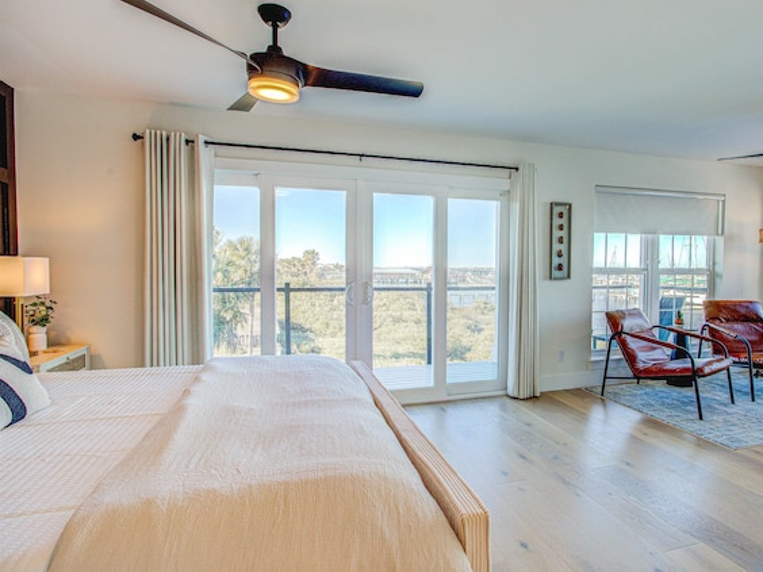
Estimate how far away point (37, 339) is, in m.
2.816
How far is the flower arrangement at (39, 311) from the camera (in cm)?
295.1
